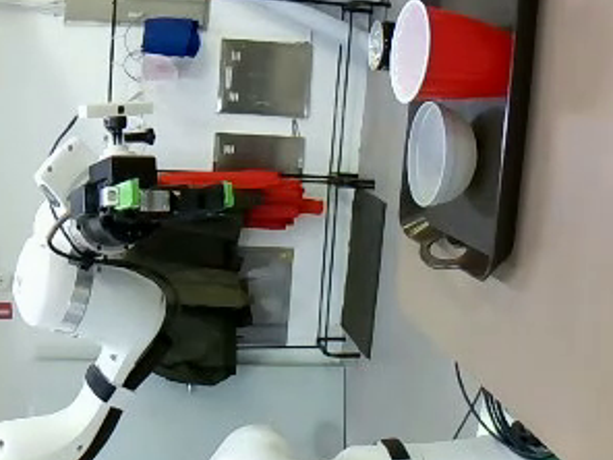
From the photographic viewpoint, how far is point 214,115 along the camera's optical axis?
15.032 ft

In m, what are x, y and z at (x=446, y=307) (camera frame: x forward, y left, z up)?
(0.954, -0.180, -0.098)

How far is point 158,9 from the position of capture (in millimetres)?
4459

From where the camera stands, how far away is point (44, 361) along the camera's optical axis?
15.011 ft

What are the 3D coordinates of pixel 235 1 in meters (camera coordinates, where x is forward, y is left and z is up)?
(4.527, 0.433, 1.422)

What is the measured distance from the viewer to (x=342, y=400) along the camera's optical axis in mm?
4966

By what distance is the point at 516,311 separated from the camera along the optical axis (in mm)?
737

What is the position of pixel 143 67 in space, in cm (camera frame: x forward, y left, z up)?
(450.0, 98.6, 100.9)

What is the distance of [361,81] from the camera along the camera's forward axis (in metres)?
4.655

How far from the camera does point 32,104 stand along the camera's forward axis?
4425mm

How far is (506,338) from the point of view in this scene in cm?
75.9

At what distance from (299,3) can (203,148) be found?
1.083m

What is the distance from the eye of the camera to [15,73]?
439.0 cm
